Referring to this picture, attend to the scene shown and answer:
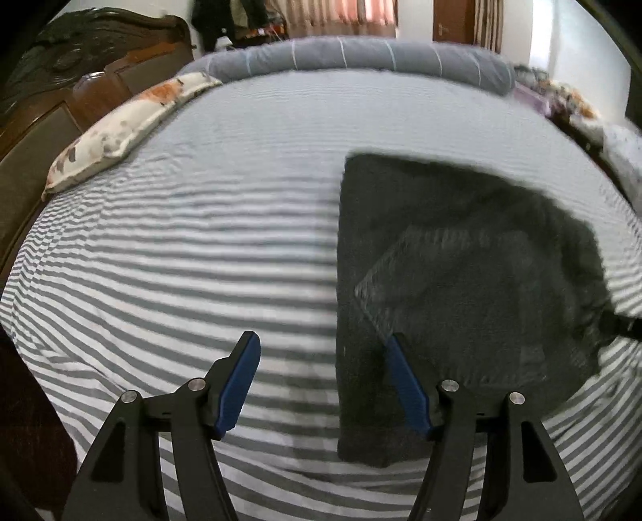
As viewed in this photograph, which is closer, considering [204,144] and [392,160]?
[392,160]

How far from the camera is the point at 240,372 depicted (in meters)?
0.084

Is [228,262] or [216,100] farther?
[216,100]

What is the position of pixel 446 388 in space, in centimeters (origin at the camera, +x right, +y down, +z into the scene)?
(4.2, 4.0, 6.9)

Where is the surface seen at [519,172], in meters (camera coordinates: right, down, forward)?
(0.301, -0.150, 0.261)

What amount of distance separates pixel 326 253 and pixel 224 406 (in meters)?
0.139

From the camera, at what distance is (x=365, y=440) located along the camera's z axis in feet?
0.337

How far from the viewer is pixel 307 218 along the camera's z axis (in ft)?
0.686

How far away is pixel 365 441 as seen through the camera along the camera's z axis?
0.336ft

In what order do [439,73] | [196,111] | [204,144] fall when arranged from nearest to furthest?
[204,144]
[196,111]
[439,73]

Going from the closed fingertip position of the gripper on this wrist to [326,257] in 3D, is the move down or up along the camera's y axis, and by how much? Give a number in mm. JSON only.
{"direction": "up", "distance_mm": 44}

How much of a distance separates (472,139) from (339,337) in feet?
1.302

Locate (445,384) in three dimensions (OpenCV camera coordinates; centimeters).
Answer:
(4.3, 4.0, 7.1)

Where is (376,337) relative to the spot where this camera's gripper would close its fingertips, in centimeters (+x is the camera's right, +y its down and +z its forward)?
(3.0, 0.1, -0.5)

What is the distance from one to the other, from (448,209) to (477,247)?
37 mm

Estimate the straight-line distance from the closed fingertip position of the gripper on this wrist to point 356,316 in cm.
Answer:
2.2

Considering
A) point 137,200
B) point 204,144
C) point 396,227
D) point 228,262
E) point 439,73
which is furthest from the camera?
point 439,73

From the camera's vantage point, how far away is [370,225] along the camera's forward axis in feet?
0.525

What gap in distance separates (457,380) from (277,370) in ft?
0.348

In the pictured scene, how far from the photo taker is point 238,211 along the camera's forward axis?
0.222 meters

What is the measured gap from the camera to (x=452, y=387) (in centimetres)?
6.9

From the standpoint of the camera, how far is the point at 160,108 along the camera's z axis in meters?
0.439

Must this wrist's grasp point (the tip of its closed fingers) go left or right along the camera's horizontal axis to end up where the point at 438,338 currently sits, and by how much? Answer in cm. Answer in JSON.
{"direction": "right", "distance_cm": 6.6}

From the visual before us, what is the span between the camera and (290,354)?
0.481ft

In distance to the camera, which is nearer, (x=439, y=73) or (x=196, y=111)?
(x=196, y=111)

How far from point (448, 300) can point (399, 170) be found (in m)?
0.115

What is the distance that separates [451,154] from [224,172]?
0.298 meters
